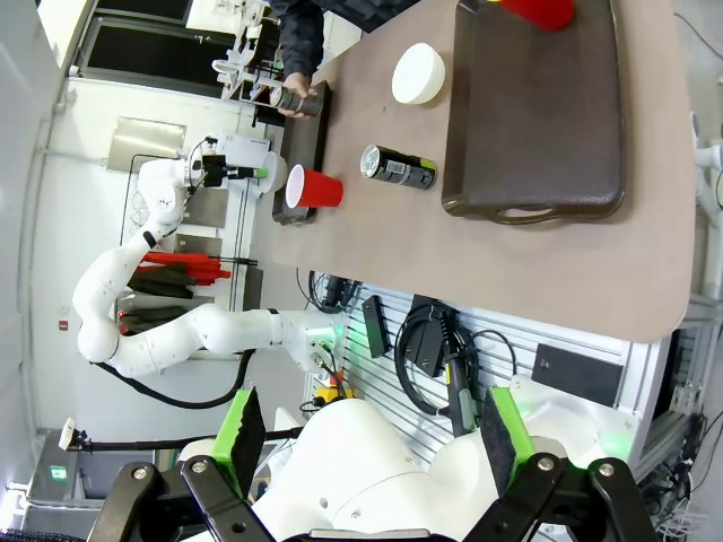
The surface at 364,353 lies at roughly 106 cm from the camera.
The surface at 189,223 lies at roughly 419 cm from the camera.
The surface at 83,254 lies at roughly 361 cm from the camera.
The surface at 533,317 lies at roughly 47 cm from the camera.
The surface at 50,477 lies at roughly 322 cm from the camera.
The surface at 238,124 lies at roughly 420 cm from the camera.
